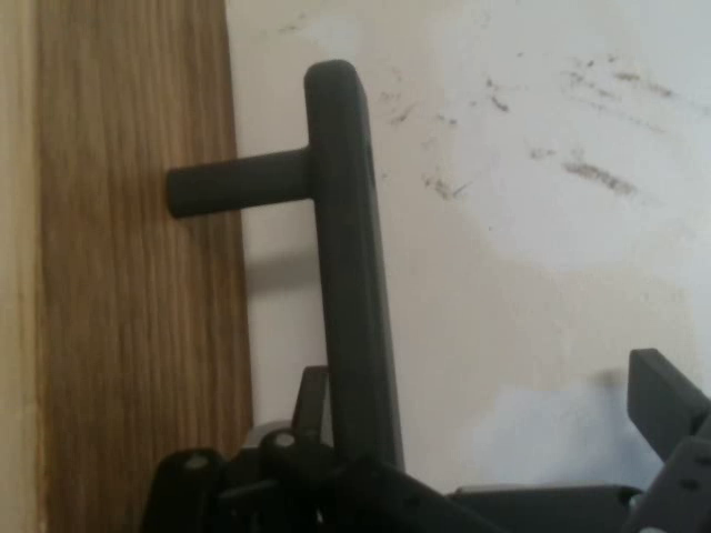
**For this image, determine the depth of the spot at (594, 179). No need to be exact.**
~22 centimetres

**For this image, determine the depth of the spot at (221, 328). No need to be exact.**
~22 centimetres

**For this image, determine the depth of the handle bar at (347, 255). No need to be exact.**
~17 centimetres

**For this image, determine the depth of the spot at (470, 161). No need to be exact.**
~23 centimetres

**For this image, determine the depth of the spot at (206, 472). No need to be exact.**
~12 centimetres

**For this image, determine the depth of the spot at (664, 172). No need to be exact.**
~22 centimetres

